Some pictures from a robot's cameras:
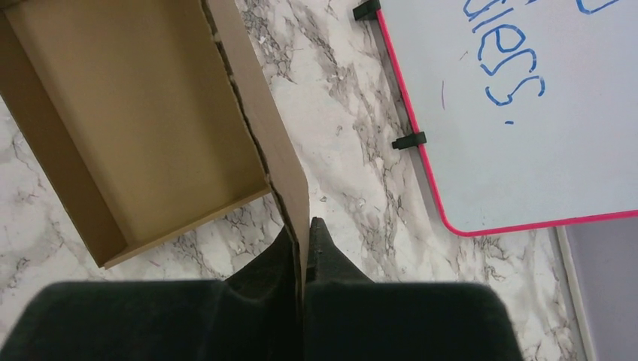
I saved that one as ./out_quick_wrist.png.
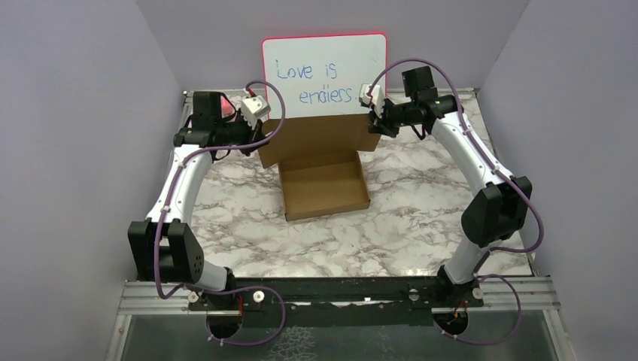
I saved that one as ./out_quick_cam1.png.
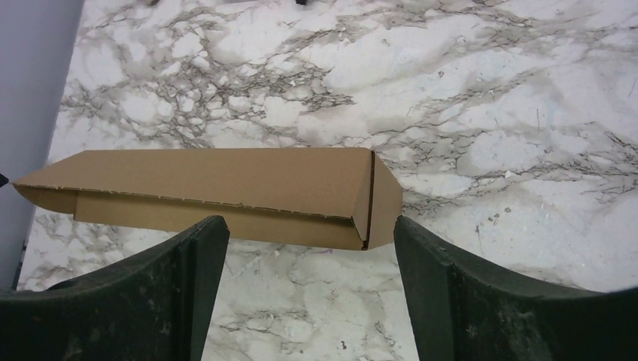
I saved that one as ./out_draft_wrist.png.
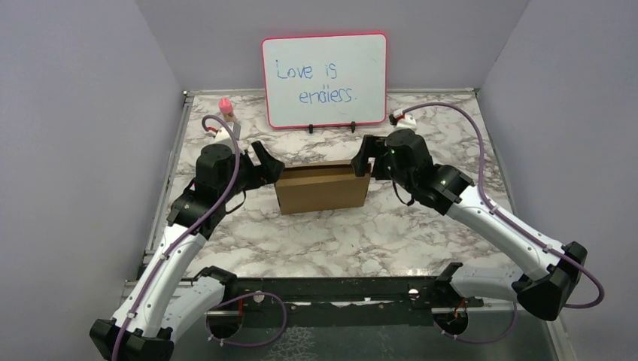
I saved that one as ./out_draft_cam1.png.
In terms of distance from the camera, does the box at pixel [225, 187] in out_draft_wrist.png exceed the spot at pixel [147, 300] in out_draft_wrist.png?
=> yes
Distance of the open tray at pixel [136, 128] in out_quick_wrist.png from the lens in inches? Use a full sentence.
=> The open tray at pixel [136, 128] in out_quick_wrist.png lies at roughly 12.6 inches from the camera.
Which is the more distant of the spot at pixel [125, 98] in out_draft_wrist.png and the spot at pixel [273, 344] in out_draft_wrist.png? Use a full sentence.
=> Of the pair the spot at pixel [125, 98] in out_draft_wrist.png and the spot at pixel [273, 344] in out_draft_wrist.png, the one farther out is the spot at pixel [125, 98] in out_draft_wrist.png.
